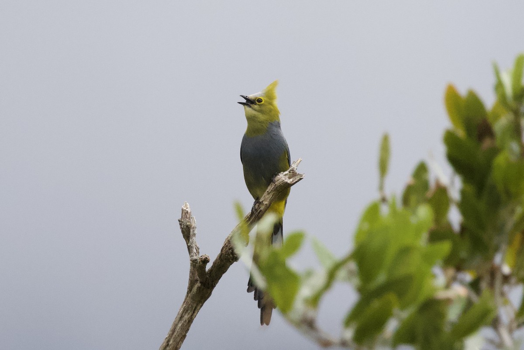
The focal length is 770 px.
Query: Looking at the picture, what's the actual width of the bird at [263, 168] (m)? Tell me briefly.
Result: The physical width of the bird at [263, 168] comes out to 0.042 m.
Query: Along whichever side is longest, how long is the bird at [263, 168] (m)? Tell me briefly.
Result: Tip to tip, the bird at [263, 168] measures about 0.220 m.
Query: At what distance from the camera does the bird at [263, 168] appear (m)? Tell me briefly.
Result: From where the picture was taken, the bird at [263, 168] is about 0.724 m away.
